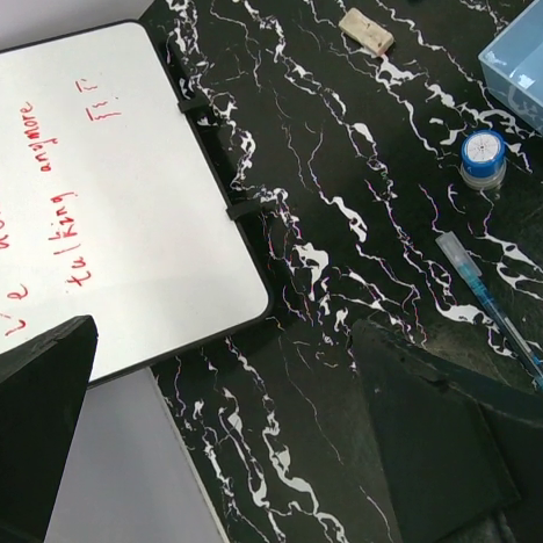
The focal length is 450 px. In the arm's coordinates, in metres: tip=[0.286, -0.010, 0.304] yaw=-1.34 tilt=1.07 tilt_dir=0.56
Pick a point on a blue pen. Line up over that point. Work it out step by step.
Blue pen: at (463, 263)
Going straight down, the gripper lands at: (396, 325)
Error right in the picture ~ 0.056 m
Error up in the picture ~ 0.051 m
Picture right, in the arm's axes = (cos(yaw), sin(yaw)) = (cos(-1.34), sin(-1.34)) = (0.229, -0.973)
Picture up, in the arm's axes = (-sin(yaw), cos(yaw)) = (0.973, 0.229)
Move = error right * picture right + error up * picture up = 0.056 * (0.229, -0.973) + 0.051 * (0.973, 0.229) = (0.062, -0.043) m
New position = tip + move = (0.286, -0.010) + (0.062, -0.043) = (0.348, -0.053) m
Length of the move = sqrt(0.062**2 + (-0.043)**2) = 0.075 m
Lined up to begin with (within 0.02 m)? 0.075 >= 0.02, so no
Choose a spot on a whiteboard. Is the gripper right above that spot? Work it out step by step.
Whiteboard: at (71, 200)
Going straight down, the gripper lands at: (396, 325)
Error right in the picture ~ -0.292 m
Error up in the picture ~ 0.122 m
Picture right, in the arm's axes = (cos(yaw), sin(yaw)) = (cos(-1.34), sin(-1.34)) = (0.229, -0.973)
Picture up, in the arm's axes = (-sin(yaw), cos(yaw)) = (0.973, 0.229)
Move = error right * picture right + error up * picture up = -0.292 * (0.229, -0.973) + 0.122 * (0.973, 0.229) = (0.052, 0.312) m
New position = tip + move = (0.286, -0.010) + (0.052, 0.312) = (0.338, 0.302) m
Length of the move = sqrt(0.052**2 + 0.312**2) = 0.316 m
Lined up (within 0.02 m)? 0.316 >= 0.02, so no
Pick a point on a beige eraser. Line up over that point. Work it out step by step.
Beige eraser: at (362, 29)
Going straight down, the gripper lands at: (396, 325)
Error right in the picture ~ -0.019 m
Error up in the picture ~ 0.279 m
Picture right, in the arm's axes = (cos(yaw), sin(yaw)) = (cos(-1.34), sin(-1.34)) = (0.229, -0.973)
Picture up, in the arm's axes = (-sin(yaw), cos(yaw)) = (0.973, 0.229)
Move = error right * picture right + error up * picture up = -0.019 * (0.229, -0.973) + 0.279 * (0.973, 0.229) = (0.267, 0.082) m
New position = tip + move = (0.286, -0.010) + (0.267, 0.082) = (0.553, 0.072) m
Length of the move = sqrt(0.267**2 + 0.082**2) = 0.279 m
Lined up to begin with (within 0.02 m)? 0.279 >= 0.02, so no
